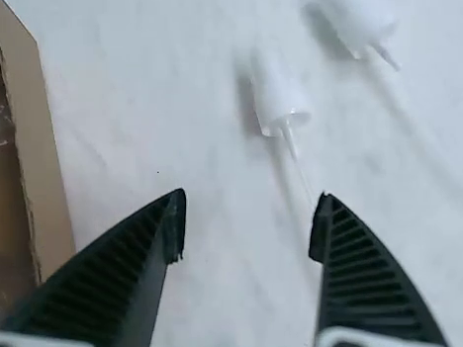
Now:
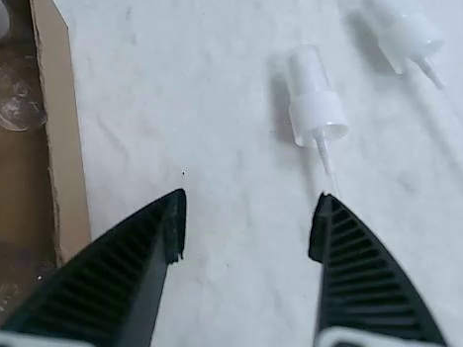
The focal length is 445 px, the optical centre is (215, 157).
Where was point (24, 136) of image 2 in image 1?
[1, 151]
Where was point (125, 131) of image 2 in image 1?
[99, 139]
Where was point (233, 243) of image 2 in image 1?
[211, 236]
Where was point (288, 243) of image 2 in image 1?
[263, 232]
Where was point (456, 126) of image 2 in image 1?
[415, 104]
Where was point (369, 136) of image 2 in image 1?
[333, 122]
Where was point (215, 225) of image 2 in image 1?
[192, 221]
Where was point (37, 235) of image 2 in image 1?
[22, 247]
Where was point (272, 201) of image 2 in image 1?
[245, 192]
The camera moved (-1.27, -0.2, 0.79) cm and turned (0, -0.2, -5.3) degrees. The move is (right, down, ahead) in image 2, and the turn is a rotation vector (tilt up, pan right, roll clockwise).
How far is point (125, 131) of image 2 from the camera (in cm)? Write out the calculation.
Same point in image 1: (99, 139)
Lens distortion: small
Without the rotation = (99, 139) rotated by (0, 0.2, 5.3) degrees = (103, 128)
Shift in x = 103 - 125 = -22 px
Pixels from centre = 103 - 215 = -112 px
Depth = (focal length × move right - pixels from centre × move ahead) / shift = (445 × (-1.27) - (-112) × 0.79) / (-22) = (-565.15 - (-88.48)) / (-22) = -476.67 / (-22) = 21.7 cm
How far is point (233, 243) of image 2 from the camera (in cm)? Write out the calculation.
Same point in image 1: (211, 236)
Lens distortion: small
Without the rotation = (211, 236) rotated by (0, 0.2, 5.3) degrees = (205, 235)
Shift in x = 205 - 233 = -28 px
Pixels from centre = 205 - 215 = -10 px
Depth = (focal length × move right - pixels from centre × move ahead) / shift = (445 × (-1.27) - (-10) × 0.79) / (-28) = (-565.15 - (-7.9)) / (-28) = -557.25 / (-28) = 19.9 cm
